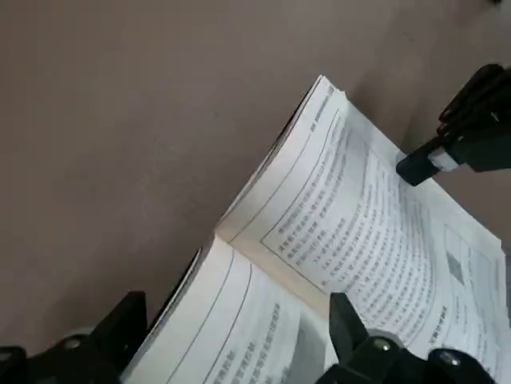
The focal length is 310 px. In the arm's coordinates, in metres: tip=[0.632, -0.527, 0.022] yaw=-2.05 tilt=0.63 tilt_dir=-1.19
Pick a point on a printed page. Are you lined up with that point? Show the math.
Printed page: pixel (330, 214)
Spot straight below the gripper: (240, 296)
Gap right in the image ≈ 0.052 m
Gap up in the image ≈ 0.047 m
Image right, in the arm's axes = (cos(yaw), sin(yaw)) = (cos(-2.05), sin(-2.05)) = (-0.461, -0.887)
Image up, in the arm's axes = (-sin(yaw), cos(yaw)) = (0.887, -0.461)
Move = gap right × image right + gap up × image up = 0.052 × (-0.461, -0.887) + 0.047 × (0.887, -0.461) = (0.018, -0.068) m
Target = tip + move = (0.632, -0.527) + (0.018, -0.068) = (0.650, -0.595) m
Distance to move = √(0.018² + (-0.068)²) = 0.070 m
Lined up (within 0.02 m)? 0.070 ≥ 0.02, so no
